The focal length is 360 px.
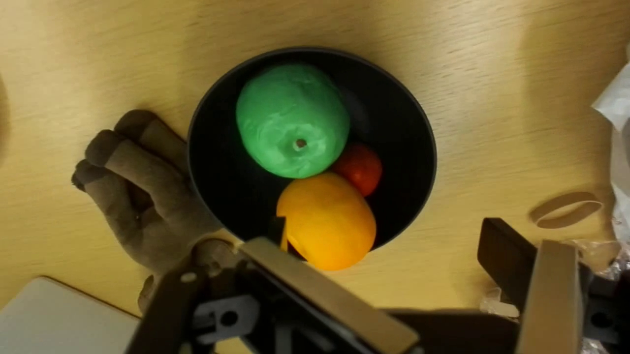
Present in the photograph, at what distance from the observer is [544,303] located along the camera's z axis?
0.294 ft

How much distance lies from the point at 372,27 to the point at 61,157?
301 mm

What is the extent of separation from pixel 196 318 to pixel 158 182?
21.6cm

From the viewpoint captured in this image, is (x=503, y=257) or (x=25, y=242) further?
(x=25, y=242)

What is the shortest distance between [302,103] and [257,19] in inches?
3.33

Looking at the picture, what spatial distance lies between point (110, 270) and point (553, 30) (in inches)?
19.02

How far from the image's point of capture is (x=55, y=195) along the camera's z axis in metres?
0.363

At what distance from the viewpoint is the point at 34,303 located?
0.406 m

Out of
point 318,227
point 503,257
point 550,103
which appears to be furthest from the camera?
point 550,103

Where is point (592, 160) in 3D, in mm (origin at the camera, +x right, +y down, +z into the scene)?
(230, -15, 301)

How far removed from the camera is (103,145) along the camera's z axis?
26.8 cm

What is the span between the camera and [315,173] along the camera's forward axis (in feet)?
0.825

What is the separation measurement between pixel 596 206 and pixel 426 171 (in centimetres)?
18.6

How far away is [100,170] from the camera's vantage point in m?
0.294

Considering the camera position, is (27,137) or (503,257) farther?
(27,137)

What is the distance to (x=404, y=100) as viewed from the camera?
0.809ft

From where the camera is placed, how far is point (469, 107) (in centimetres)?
28.3

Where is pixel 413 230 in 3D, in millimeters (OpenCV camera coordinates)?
(95, 51, 356)

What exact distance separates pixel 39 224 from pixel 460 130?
434mm

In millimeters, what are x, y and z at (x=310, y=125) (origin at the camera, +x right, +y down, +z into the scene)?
(-4, -33, 223)

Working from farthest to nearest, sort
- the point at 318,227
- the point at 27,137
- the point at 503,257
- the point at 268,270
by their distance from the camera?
the point at 27,137
the point at 318,227
the point at 503,257
the point at 268,270

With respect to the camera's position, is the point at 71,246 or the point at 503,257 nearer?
the point at 503,257

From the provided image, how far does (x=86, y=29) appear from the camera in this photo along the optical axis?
0.886 feet
